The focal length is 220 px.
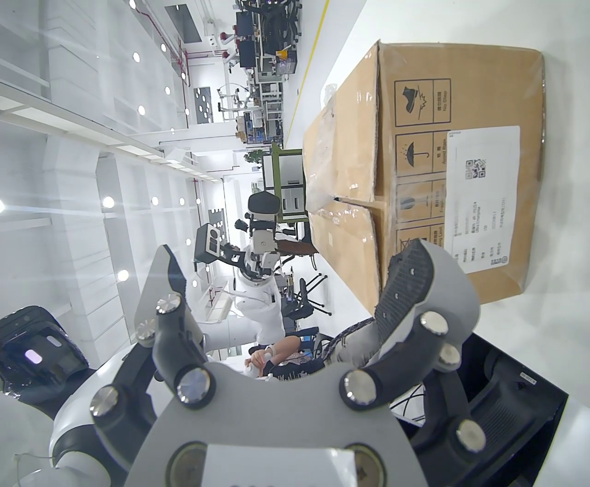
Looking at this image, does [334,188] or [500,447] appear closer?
[334,188]

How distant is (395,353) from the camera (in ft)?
0.207

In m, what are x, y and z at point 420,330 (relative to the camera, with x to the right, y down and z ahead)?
(0.041, 0.029, 0.066)

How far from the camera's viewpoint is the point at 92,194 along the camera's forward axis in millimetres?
4527

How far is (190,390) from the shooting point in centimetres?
5.5

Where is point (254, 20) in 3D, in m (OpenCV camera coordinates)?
(-0.654, -4.344, 4.141)

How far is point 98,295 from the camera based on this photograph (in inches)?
169.12

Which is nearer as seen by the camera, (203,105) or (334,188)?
(334,188)

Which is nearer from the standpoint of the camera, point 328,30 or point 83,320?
point 328,30

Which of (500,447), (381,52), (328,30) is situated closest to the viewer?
(381,52)

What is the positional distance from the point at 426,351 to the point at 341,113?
0.780 ft

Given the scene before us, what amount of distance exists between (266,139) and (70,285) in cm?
564.6

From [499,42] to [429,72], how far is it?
0.448 ft

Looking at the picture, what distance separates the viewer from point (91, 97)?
13.159 feet

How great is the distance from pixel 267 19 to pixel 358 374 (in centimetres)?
581.3

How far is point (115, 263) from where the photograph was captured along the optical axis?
4.807 meters

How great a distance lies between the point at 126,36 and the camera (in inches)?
183.25

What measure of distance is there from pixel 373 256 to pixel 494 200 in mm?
123

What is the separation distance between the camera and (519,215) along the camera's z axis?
7.57 inches

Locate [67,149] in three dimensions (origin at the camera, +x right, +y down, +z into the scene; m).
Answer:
(-4.285, -1.706, 4.025)

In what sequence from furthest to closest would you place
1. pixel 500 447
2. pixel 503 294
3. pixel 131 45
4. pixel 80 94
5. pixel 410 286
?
pixel 131 45, pixel 80 94, pixel 500 447, pixel 503 294, pixel 410 286

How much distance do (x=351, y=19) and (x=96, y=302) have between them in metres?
5.959

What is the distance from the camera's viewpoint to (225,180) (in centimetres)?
703.0
